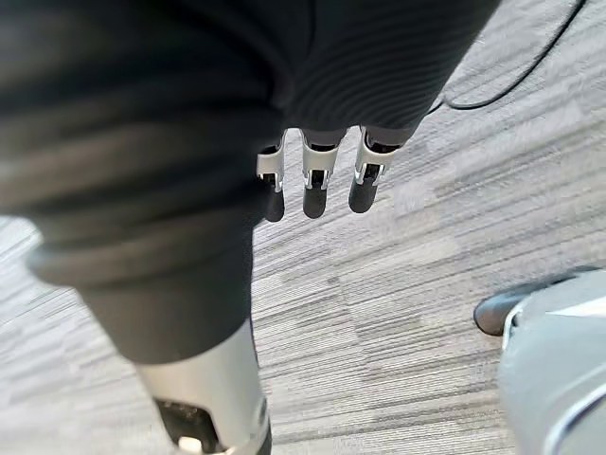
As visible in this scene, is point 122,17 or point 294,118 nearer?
point 122,17

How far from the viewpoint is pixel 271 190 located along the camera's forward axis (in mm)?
66

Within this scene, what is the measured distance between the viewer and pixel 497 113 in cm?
49.7

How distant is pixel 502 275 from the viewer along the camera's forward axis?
1.570ft

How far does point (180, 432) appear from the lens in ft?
0.213

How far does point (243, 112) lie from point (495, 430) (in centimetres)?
63.9

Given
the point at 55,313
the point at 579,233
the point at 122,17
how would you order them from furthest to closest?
the point at 55,313 > the point at 579,233 > the point at 122,17

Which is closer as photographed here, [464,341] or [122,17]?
[122,17]

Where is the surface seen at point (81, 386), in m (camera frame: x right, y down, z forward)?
(-0.710, 0.486, 0.943)

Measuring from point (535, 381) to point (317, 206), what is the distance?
8.49 inches

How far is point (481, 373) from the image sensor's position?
19.05 inches

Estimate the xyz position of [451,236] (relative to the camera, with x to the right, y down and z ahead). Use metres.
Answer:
(0.274, -0.005, 0.509)

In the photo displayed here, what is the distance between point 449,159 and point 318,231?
0.277 metres

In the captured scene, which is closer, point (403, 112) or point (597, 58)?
point (403, 112)

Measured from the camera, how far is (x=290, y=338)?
0.630m

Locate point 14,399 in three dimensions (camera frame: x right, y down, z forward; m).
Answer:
(-1.164, 0.662, 1.154)

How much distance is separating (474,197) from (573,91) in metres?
0.224

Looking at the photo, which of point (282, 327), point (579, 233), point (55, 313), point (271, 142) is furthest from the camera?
point (55, 313)

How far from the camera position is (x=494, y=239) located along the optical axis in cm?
48.5

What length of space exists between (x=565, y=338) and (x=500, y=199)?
32.1 cm

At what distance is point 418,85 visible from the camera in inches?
3.08

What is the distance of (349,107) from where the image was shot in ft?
0.273

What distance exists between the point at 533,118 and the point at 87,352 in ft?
4.294
